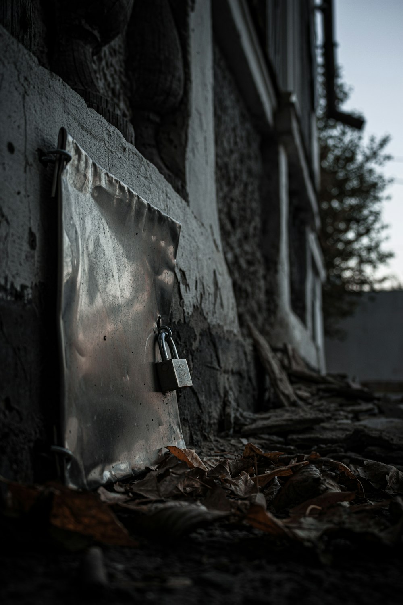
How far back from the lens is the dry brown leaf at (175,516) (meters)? 0.658 meters.
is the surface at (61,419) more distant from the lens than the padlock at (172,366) No.
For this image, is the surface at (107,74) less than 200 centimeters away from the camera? Yes.
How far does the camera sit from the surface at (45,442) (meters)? 0.692 meters.
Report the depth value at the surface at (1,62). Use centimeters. 69.6 centimeters.
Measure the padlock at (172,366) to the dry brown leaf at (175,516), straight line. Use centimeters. 24.6 centimeters.
